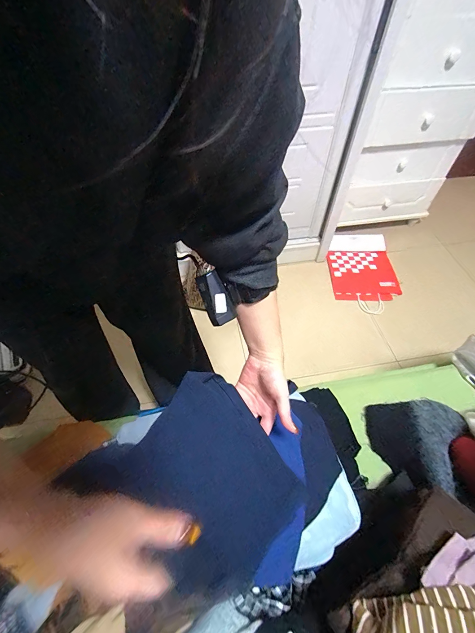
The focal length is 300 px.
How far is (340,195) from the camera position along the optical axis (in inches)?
46.68

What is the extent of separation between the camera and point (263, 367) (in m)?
0.442

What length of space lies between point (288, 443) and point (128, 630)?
286 millimetres

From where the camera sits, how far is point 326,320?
1339 millimetres

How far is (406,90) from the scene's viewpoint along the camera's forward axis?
109.4 cm

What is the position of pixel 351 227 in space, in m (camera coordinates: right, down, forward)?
(0.579, -0.451, 1.502)

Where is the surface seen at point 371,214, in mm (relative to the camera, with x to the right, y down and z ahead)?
(658, -501, 1462)

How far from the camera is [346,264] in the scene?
1.420 m

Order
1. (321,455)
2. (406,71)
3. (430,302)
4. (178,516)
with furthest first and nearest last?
(430,302) → (406,71) → (321,455) → (178,516)

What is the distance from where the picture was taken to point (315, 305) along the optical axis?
4.587 feet

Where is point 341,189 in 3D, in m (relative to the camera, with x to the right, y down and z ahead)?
(0.409, -0.499, 1.167)

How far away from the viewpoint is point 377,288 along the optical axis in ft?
4.397

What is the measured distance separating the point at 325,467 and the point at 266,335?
23.3cm

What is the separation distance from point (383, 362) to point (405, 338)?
209mm

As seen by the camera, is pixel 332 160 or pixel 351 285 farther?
pixel 351 285

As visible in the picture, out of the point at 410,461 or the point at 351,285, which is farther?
the point at 351,285

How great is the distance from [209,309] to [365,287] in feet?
3.753

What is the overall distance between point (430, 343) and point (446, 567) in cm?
107.1

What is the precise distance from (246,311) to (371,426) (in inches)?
15.05

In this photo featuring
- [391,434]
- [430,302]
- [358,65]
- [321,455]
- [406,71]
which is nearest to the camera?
[321,455]

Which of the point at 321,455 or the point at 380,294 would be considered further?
the point at 380,294

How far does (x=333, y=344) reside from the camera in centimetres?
126.6

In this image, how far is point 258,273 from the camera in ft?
1.231
